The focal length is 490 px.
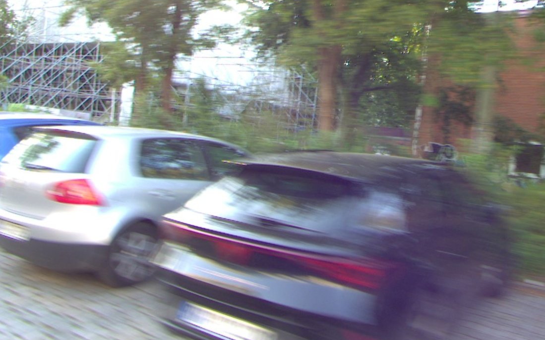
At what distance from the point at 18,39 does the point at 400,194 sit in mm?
47695

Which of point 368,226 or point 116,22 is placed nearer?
point 368,226

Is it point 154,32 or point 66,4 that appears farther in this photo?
point 154,32

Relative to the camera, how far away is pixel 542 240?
19.7ft

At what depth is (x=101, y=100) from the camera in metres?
39.1

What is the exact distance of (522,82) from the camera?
21.4 metres

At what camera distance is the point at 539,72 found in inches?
262

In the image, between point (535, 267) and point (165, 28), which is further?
point (165, 28)

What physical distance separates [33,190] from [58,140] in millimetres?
899

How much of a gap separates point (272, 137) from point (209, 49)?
11.3ft

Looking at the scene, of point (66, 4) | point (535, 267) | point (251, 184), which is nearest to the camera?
point (251, 184)

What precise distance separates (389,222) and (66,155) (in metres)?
3.41

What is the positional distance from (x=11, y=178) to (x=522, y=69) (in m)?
6.52

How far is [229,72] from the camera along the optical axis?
4231 cm

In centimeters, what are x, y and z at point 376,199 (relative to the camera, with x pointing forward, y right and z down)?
(276, 60, 17)

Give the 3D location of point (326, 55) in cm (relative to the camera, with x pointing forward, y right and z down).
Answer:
(967, 108, -221)

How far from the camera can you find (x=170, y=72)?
1156 centimetres

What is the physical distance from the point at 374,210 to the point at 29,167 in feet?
11.1

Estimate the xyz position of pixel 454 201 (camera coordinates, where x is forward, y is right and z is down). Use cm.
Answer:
(378, 145, 24)

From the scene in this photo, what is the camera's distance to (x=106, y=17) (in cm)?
913

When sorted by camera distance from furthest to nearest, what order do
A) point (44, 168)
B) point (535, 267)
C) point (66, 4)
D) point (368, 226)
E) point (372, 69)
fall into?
point (372, 69) → point (66, 4) → point (535, 267) → point (44, 168) → point (368, 226)

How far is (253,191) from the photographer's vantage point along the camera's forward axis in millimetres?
3109

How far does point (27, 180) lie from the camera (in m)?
4.59
